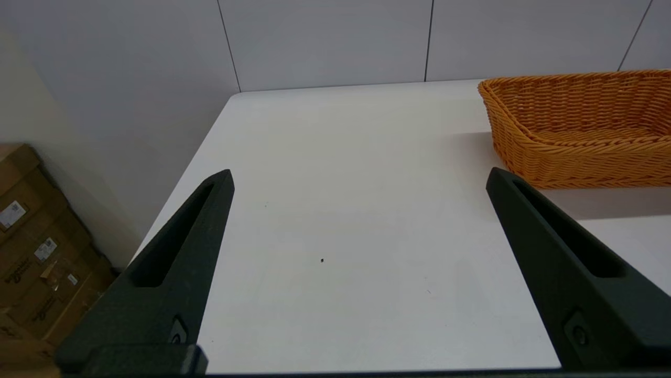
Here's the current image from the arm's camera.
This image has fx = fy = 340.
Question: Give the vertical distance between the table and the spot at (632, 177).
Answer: 1.1 inches

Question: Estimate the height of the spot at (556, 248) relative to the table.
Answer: 9.0 inches

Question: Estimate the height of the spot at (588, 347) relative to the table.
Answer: 8.7 inches

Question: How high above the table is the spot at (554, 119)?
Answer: 1.2 inches

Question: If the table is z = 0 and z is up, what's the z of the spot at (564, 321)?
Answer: 8.6 inches

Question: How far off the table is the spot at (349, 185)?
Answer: 0.0 inches

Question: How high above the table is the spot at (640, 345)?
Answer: 9.1 inches

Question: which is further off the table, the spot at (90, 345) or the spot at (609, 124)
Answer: The spot at (90, 345)

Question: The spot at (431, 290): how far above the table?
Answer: 0.0 inches

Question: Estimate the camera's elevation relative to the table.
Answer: 11.6 inches

